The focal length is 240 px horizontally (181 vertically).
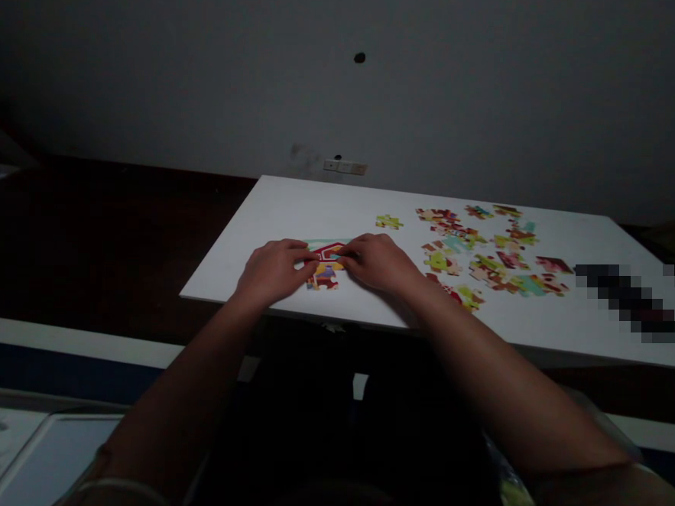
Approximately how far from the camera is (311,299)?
1.218 ft

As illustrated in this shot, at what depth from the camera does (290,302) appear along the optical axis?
0.362 metres

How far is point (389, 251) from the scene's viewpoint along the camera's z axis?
0.361 meters

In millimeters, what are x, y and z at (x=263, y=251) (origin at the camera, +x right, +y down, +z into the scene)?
(-124, -4, 379)

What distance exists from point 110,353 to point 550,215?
3.733 ft

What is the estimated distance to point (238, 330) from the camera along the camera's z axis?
0.287m

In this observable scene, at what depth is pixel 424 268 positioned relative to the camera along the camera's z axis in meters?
0.457

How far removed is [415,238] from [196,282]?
16.64 inches

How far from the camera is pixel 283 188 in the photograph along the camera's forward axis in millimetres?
566

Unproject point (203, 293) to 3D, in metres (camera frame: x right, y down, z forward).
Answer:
(-0.206, 0.083, 0.341)

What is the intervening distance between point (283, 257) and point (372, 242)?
138mm

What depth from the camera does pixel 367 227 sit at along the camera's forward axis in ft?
1.677

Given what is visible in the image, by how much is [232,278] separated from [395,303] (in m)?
0.256

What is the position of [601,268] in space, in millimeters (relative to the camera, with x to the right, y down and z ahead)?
(479, 36, 502)

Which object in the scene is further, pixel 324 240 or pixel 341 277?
pixel 324 240

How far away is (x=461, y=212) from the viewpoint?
0.600m

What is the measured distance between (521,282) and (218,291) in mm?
516

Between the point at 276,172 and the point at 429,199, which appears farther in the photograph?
the point at 276,172

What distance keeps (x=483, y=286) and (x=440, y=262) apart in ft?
0.267

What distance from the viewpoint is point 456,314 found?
11.99 inches

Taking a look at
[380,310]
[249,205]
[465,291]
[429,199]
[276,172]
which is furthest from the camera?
[276,172]

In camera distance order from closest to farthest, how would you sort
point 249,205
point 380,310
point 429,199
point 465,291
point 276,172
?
point 380,310, point 465,291, point 249,205, point 429,199, point 276,172
